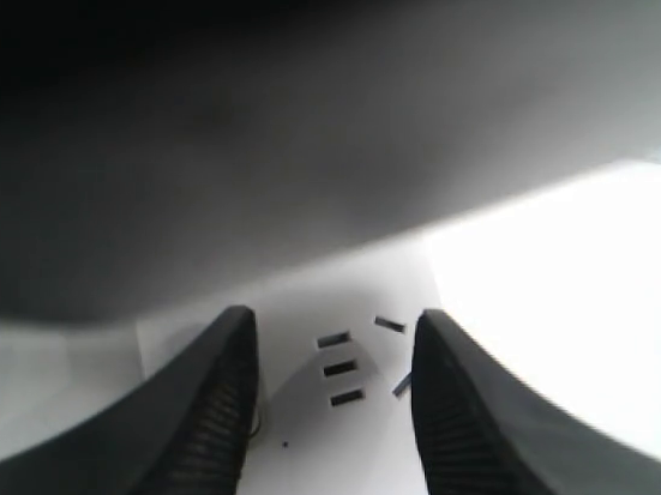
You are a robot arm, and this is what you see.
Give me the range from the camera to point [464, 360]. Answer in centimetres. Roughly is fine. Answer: 9 cm.
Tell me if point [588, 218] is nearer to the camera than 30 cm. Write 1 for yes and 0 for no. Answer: 1
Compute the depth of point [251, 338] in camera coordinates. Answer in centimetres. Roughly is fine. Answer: 11 cm.
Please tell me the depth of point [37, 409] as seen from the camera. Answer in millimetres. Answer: 132 mm.
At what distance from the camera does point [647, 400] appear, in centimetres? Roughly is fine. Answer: 17 cm.
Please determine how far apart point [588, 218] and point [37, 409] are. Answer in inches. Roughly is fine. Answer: 6 in.
